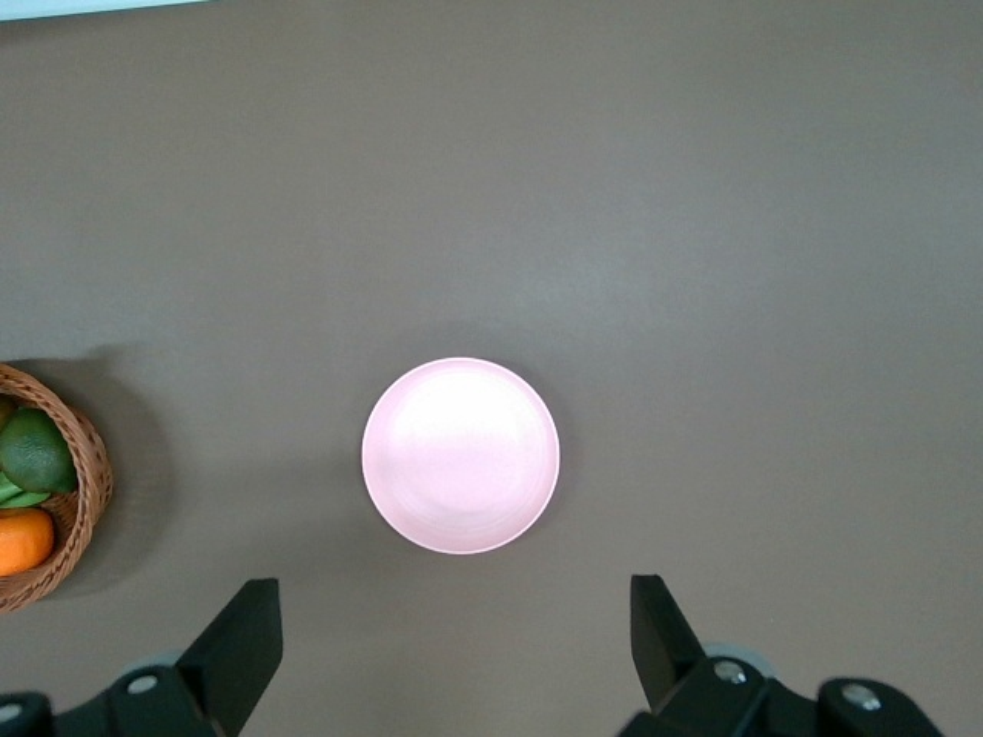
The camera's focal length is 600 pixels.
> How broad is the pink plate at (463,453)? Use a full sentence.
The pink plate at (463,453) measures 0.197 m across.
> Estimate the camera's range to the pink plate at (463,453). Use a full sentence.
The pink plate at (463,453) sits 0.609 m from the camera.
